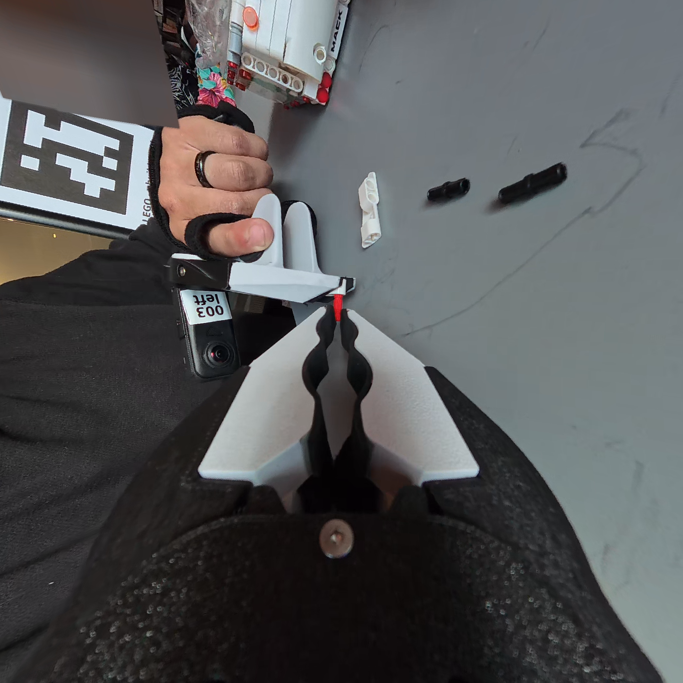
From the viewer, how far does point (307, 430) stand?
73mm

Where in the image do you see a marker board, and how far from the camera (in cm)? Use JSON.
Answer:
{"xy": [70, 158], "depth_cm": 46.7}

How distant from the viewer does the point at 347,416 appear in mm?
170

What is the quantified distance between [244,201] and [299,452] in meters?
0.169

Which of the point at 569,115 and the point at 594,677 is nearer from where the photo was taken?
the point at 594,677

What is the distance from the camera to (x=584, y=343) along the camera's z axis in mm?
73

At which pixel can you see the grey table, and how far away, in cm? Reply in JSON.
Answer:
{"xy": [517, 333], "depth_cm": 8.7}

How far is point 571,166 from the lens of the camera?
76mm

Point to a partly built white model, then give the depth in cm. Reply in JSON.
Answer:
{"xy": [284, 48], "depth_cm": 16.9}

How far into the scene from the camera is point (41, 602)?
7.97 inches

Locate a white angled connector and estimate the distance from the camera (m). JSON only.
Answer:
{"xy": [370, 210], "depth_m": 0.148}

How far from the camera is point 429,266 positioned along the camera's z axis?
0.118 m

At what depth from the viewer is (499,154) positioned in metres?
0.094

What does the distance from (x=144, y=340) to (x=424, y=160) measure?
0.316 m

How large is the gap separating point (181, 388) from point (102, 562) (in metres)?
0.270

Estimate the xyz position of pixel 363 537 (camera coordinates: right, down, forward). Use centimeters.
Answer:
(0.4, 3.4, 5.0)

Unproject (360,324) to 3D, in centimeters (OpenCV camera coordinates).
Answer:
(0.8, -0.7, 11.7)

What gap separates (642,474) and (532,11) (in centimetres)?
13.0

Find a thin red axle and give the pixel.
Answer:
(337, 309)

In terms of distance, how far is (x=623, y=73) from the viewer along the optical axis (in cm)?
6.8

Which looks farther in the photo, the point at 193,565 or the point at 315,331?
the point at 315,331

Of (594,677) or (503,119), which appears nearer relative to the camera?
(594,677)
